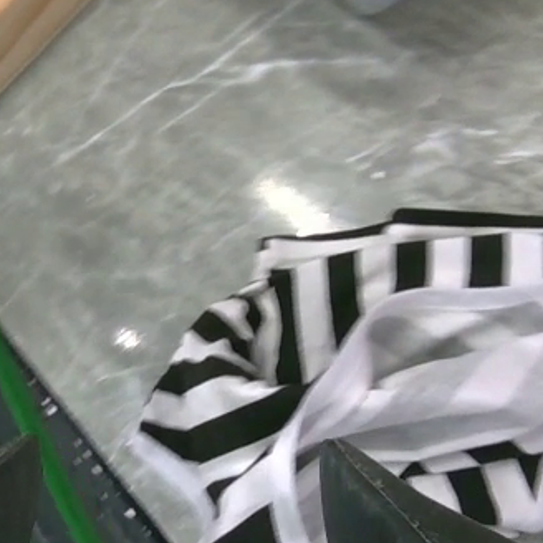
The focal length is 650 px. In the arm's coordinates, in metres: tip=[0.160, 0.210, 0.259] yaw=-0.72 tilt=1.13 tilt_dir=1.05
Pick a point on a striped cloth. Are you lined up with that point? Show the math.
Striped cloth: at (487, 351)
Where the gripper would land if lowered vertically: (365, 487)
Gap right in the image ≈ 0.070 m
Gap up in the image ≈ 0.060 m
Image right, in the arm's axes = (cos(yaw), sin(yaw)) = (cos(-0.72), sin(-0.72)) = (0.752, -0.659)
Image up, in the arm's axes = (-sin(yaw), cos(yaw)) = (0.659, 0.752)
Move = gap right × image right + gap up × image up = 0.070 × (0.752, -0.659) + 0.060 × (0.659, 0.752) = (0.092, -0.001) m
Goal = tip + move = (0.160, 0.210) + (0.092, -0.001) = (0.252, 0.209) m
Length of the move = √(0.092² + (-0.001)²) = 0.092 m
Lined up (within 0.02 m)? 0.092 ≥ 0.02, so no
